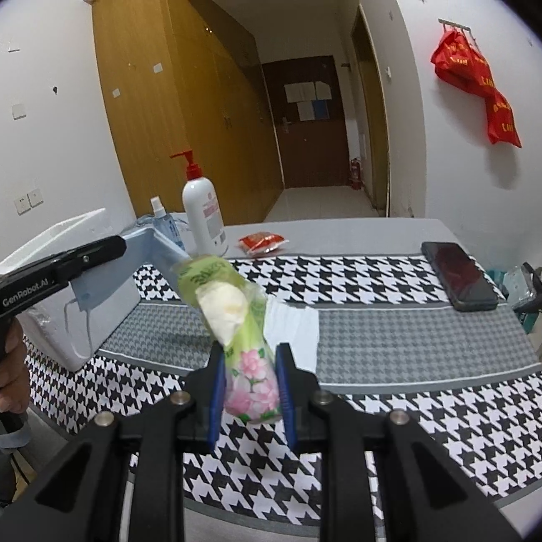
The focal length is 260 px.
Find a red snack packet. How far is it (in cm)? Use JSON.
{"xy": [255, 243], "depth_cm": 43.5}
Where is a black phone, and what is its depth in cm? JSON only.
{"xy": [469, 290], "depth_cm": 23.9}
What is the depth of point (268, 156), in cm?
297.8
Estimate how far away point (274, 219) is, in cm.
271.3
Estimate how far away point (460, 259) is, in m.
0.294
